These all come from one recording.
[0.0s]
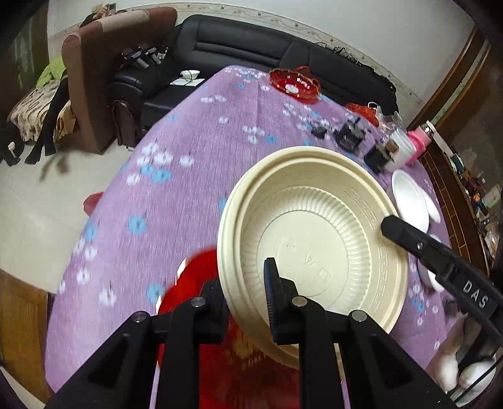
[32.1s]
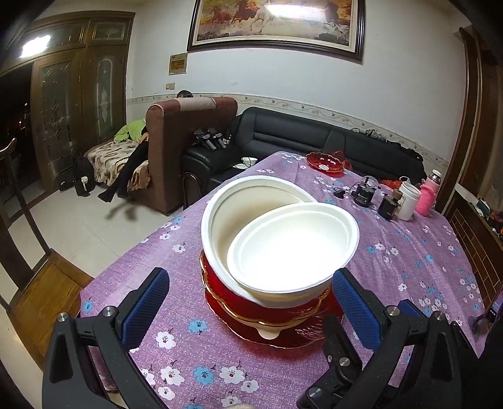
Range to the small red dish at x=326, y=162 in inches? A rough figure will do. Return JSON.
{"result_in": 30}
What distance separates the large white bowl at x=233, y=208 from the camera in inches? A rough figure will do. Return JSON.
{"result_in": 9}
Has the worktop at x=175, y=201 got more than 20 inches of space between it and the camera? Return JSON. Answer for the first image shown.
{"result": false}
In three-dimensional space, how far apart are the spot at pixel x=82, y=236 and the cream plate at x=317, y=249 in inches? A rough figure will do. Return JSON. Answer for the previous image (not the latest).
{"result_in": 10}
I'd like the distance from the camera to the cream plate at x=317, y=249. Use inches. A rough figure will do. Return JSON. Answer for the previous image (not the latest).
{"result_in": 6}
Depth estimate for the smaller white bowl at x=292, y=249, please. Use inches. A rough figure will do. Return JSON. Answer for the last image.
{"result_in": 8}
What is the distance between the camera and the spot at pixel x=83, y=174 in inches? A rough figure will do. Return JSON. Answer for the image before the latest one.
{"result_in": 38}
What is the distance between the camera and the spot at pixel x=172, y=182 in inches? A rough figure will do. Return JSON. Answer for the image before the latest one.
{"result_in": 10}
